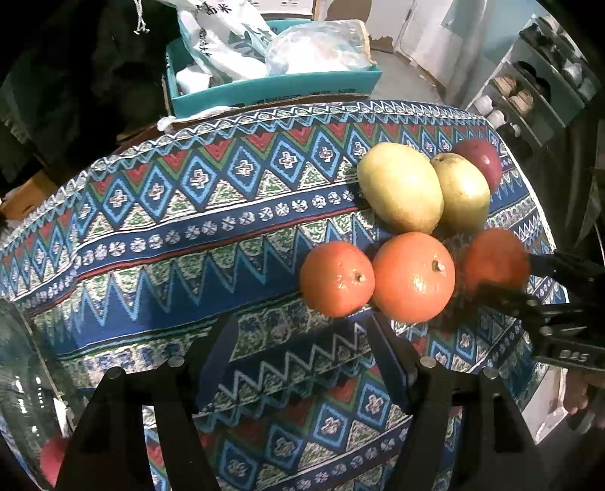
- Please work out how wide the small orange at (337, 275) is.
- 4.5 centimeters
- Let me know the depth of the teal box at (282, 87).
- 26.8 centimeters
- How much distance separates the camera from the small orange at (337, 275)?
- 12.7 centimeters
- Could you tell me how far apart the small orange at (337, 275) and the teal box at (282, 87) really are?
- 29.1 centimeters
